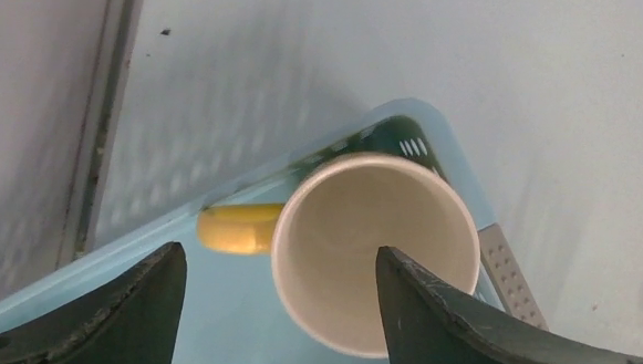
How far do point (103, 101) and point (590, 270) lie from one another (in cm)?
31.6

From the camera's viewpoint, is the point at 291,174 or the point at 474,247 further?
the point at 291,174

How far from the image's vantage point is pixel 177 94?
0.286m

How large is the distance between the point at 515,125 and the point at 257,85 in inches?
5.92

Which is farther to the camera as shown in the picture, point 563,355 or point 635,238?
point 635,238

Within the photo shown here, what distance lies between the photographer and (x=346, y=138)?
0.662 feet

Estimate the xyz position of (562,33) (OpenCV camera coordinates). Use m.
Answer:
(0.133, -0.082, 0.275)

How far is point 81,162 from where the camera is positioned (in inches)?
12.64

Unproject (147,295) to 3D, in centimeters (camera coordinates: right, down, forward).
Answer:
(-3.8, 2.5, 10.1)

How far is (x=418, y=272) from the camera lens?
11.5cm

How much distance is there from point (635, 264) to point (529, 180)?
7.8cm

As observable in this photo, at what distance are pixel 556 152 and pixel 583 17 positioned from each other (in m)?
0.075

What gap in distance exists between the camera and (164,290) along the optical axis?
0.378 feet

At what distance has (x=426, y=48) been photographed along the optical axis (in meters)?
0.279

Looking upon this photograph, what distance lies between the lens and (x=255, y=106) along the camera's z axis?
28.5 centimetres

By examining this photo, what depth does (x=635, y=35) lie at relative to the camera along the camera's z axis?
0.899 feet

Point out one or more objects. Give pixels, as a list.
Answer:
- yellow mug [365, 250]

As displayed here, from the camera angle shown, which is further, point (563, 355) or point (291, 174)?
point (291, 174)
